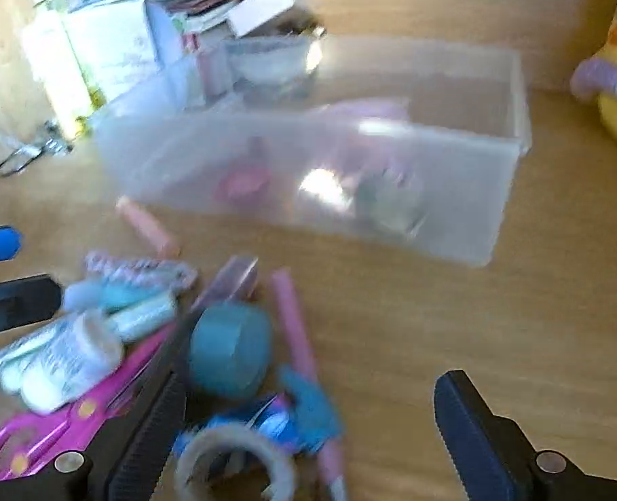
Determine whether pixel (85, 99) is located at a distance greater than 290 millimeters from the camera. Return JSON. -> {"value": true}
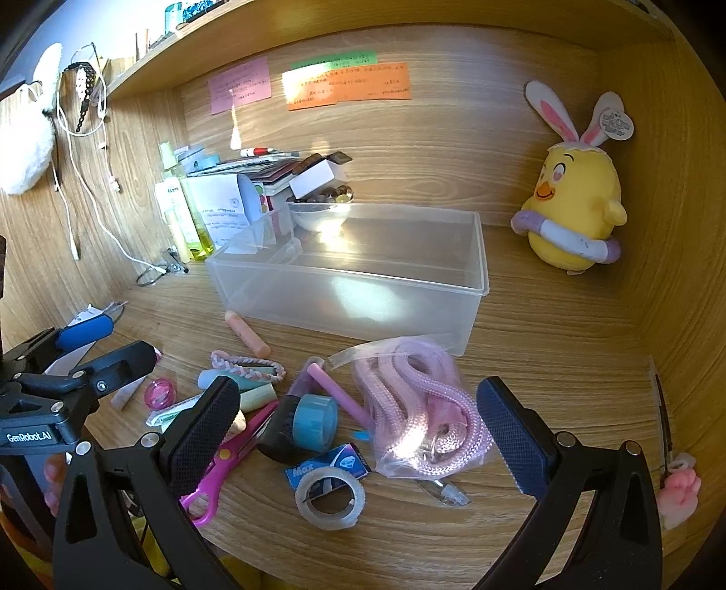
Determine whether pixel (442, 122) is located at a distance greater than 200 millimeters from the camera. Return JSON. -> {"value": true}
